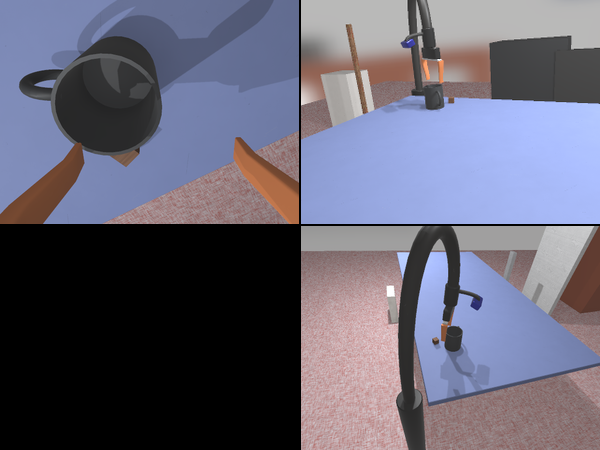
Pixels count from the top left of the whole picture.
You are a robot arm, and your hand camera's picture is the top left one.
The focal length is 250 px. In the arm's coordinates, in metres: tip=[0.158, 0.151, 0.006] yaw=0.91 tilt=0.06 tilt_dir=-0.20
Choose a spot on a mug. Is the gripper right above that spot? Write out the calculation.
Mug: pixel (103, 96)
Where the gripper would land: (152, 99)
Gap right in the picture ≈ -0.053 m
Gap up in the picture ≈ 0.007 m
Picture right, in the arm's axes = (cos(yaw), sin(yaw)) = (cos(0.91), sin(0.91)) = (0.614, 0.790)
Picture up, in the arm's axes = (-sin(yaw), cos(yaw)) = (-0.790, 0.614)
Move = gap right × picture right + gap up × picture up = -0.053 × (0.614, 0.790) + 0.007 × (-0.790, 0.614) = (-0.038, -0.038) m
Goal = tip + move = (0.158, 0.151) + (-0.038, -0.038) = (0.120, 0.113) m
Distance to move = √((-0.038)² + (-0.038)²) = 0.054 m
Lined up (within 0.02 m)? 0.054 ≥ 0.02, so no
